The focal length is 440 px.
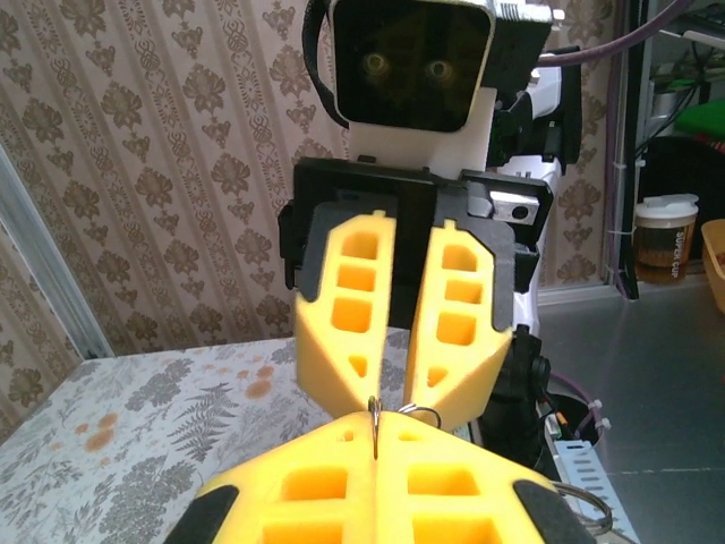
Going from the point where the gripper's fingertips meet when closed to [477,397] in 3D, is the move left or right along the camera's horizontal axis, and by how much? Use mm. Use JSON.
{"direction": "right", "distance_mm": 29}

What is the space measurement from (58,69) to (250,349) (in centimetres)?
53.8

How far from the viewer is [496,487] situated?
0.206 ft

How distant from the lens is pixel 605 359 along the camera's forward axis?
0.61 m

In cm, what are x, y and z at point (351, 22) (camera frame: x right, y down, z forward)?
(-0.4, -6.9, 12.0)

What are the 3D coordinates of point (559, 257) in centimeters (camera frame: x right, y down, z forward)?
(33.6, -2.6, 76.6)

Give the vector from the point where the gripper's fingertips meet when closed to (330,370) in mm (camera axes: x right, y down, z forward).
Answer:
(-11, -9, 19)

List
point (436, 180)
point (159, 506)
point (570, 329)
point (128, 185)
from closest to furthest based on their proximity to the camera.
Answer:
point (436, 180), point (159, 506), point (570, 329), point (128, 185)

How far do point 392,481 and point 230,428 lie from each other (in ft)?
2.03

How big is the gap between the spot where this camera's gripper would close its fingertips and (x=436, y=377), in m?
0.03

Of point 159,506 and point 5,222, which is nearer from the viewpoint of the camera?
point 159,506

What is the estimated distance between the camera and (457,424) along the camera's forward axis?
0.12 meters

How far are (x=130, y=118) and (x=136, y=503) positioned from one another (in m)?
0.56

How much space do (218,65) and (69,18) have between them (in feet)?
0.73

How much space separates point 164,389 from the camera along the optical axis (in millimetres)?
729

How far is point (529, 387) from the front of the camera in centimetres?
45.6

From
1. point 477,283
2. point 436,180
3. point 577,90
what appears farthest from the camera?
point 577,90

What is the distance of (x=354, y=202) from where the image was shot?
0.500 feet

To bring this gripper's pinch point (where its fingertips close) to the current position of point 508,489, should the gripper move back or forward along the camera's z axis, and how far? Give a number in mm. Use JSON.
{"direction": "back", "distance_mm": 31}

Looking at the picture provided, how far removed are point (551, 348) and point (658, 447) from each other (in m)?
0.20

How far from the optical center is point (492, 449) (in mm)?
505

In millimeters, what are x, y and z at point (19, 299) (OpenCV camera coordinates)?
(-619, 48, 779)

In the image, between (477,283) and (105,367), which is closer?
(477,283)

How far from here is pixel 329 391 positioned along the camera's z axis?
0.12m

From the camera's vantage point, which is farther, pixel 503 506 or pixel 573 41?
pixel 573 41

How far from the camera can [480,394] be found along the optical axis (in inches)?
4.77

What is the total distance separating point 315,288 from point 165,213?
2.438ft
